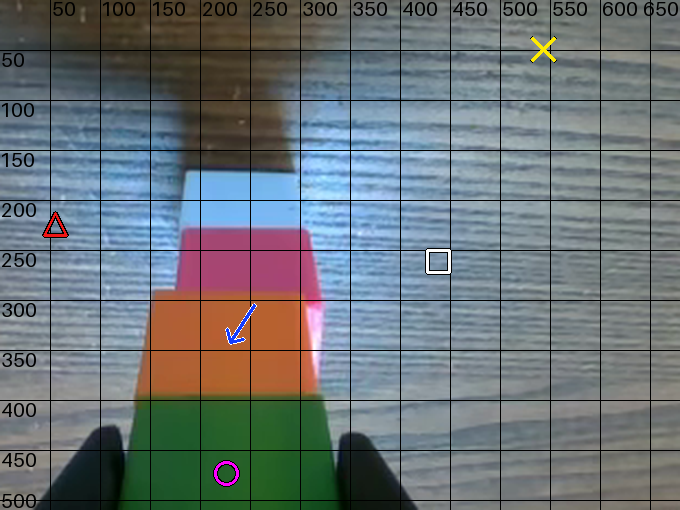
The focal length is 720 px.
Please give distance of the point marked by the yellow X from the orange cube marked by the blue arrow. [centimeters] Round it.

10

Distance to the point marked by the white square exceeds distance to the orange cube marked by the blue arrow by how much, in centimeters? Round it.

8

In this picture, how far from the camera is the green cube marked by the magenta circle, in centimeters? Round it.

8

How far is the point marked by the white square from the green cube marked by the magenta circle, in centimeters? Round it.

11

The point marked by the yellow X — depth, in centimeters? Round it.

16

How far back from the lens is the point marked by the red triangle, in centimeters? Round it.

16

